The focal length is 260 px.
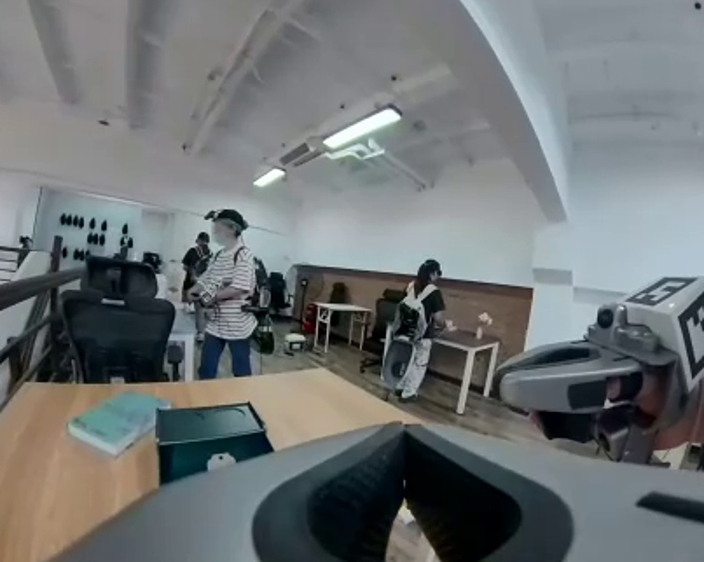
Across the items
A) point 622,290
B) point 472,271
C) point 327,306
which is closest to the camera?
point 622,290

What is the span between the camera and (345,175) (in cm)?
474.9

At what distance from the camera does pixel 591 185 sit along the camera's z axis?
2074 millimetres

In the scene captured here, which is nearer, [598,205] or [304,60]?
[598,205]

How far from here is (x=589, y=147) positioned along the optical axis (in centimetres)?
206.8

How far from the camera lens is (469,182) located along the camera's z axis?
3.338 m

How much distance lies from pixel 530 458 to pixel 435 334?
2.852 m

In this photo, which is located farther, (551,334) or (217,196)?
(217,196)

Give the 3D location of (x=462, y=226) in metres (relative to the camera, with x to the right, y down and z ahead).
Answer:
(1.477, -0.769, 3.346)

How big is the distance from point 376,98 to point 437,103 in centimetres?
72.0

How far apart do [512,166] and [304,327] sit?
446.7 centimetres

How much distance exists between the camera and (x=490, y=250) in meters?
3.035

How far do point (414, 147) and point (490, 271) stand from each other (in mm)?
2008

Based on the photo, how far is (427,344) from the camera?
2.585 meters

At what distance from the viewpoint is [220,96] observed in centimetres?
308.1

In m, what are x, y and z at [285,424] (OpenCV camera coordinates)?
(-0.205, 0.417, 0.712)

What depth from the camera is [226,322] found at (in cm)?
191.4

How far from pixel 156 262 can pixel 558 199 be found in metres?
7.182

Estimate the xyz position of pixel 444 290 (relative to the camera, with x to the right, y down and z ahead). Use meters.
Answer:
(1.263, 0.126, 3.450)

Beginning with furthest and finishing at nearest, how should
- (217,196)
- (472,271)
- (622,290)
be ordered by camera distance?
(217,196), (472,271), (622,290)

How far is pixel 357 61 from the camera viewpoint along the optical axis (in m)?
2.359

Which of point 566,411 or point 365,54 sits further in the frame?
point 365,54

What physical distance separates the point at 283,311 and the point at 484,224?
14.767 ft
